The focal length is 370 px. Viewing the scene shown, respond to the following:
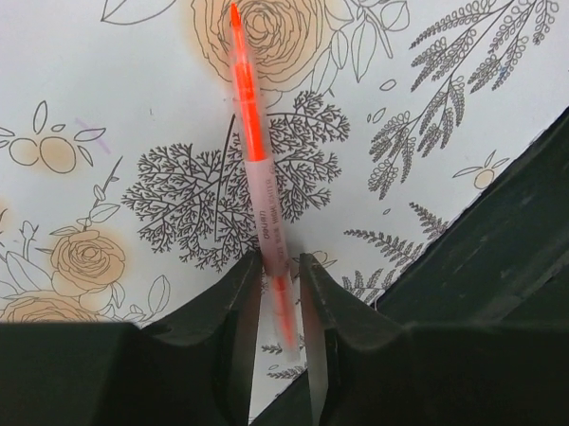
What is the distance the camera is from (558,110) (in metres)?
0.138

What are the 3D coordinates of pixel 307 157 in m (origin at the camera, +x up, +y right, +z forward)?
(0.020, 0.008, 0.133)

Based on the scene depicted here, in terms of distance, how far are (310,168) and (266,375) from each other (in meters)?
0.113

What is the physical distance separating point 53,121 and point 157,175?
0.116ft

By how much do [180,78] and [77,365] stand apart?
101mm

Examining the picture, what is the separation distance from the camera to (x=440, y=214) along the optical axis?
15.3 cm

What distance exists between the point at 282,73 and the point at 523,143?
9.7 cm

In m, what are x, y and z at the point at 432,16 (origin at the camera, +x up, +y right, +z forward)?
(0.062, 0.047, 0.116)

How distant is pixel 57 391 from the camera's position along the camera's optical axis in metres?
0.030

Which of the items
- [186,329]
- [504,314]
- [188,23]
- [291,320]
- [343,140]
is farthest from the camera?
[504,314]

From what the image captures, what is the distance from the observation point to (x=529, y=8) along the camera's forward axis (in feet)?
0.390

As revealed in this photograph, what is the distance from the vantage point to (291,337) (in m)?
0.166

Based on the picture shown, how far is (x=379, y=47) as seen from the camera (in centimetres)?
11.9

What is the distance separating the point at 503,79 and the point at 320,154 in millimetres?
69

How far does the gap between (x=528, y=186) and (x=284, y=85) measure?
0.361 ft

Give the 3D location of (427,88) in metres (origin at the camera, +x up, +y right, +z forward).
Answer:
(0.043, 0.049, 0.127)

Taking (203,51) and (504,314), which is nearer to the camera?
(203,51)

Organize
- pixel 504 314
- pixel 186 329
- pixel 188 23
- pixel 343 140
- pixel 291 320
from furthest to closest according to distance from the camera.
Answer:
pixel 504 314 → pixel 291 320 → pixel 343 140 → pixel 188 23 → pixel 186 329

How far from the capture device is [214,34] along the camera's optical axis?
0.110 meters

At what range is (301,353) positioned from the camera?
0.608 feet

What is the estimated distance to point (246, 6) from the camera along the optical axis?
10.8 centimetres

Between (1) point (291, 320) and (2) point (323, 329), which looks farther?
(1) point (291, 320)
